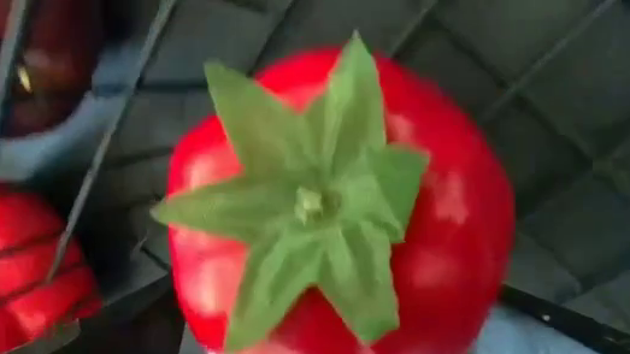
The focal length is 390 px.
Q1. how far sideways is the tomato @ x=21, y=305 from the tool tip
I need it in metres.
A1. left 0.108 metres

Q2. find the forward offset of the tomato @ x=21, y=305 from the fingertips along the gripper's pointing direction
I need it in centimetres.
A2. around 2.6 centimetres

